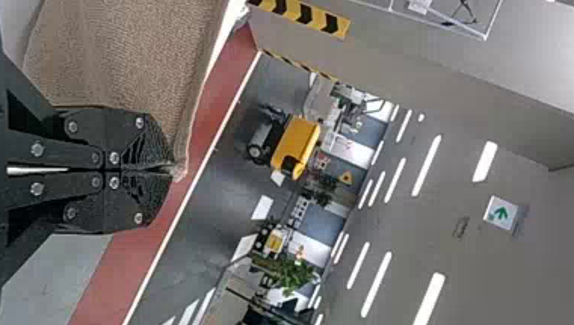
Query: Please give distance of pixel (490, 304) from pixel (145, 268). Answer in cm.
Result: It comes to 290.0 cm.
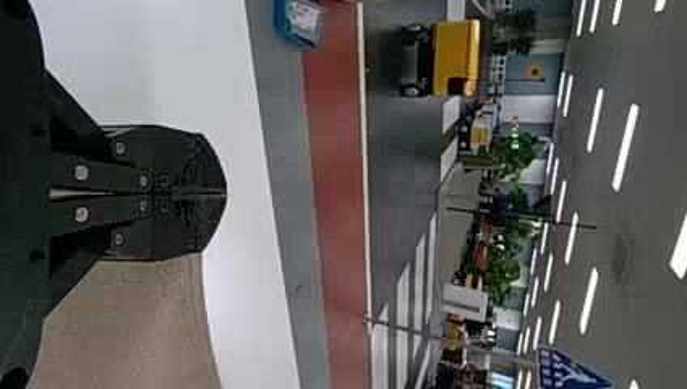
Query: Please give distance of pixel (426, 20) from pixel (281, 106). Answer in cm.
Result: It comes to 347.6 cm.
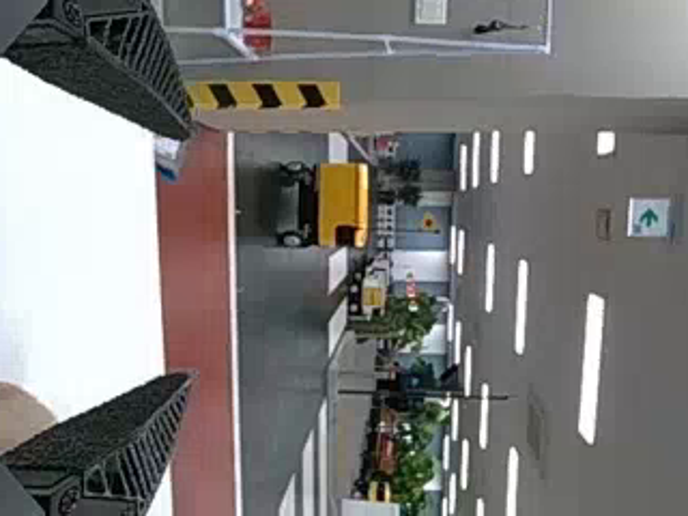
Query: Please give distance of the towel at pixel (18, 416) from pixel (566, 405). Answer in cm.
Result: It comes to 492.6 cm.
